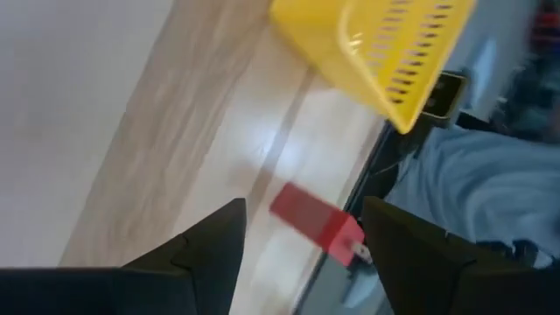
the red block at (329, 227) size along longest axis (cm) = 6.1
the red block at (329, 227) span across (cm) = 2.7
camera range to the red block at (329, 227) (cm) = 18.2
